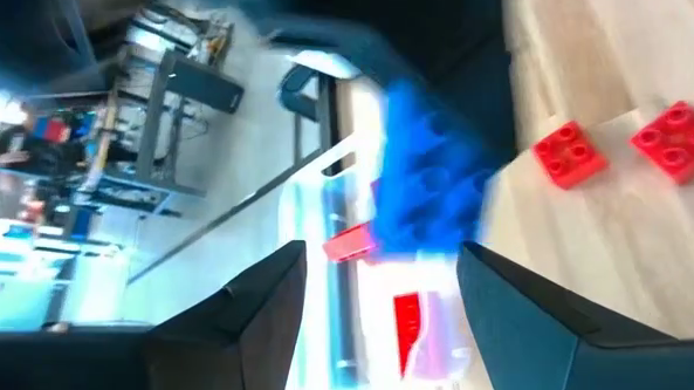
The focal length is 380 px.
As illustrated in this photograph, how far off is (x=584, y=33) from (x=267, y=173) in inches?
100.12

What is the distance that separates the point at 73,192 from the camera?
144.81 inches

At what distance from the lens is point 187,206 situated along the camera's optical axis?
3835 millimetres

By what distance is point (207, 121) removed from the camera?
4.018 m

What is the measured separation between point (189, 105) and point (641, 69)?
4.213 metres

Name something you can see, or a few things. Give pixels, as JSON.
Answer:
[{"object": "blurred blue block", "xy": [427, 203]}]

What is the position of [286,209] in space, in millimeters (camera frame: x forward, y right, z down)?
(381, -61, 14)

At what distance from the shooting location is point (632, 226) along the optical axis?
0.222 meters

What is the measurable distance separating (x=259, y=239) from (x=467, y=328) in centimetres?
238.0

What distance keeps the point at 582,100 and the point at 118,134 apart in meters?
3.759

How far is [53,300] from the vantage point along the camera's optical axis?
426.2 centimetres

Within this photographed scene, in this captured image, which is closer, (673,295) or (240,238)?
(673,295)

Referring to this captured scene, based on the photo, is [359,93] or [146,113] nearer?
[359,93]

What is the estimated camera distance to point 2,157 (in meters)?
3.446

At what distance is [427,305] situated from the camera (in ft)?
0.846

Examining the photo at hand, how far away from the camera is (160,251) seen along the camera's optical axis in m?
4.144

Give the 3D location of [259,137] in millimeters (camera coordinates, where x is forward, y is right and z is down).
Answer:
(2954, -680, -446)

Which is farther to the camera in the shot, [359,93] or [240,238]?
[240,238]
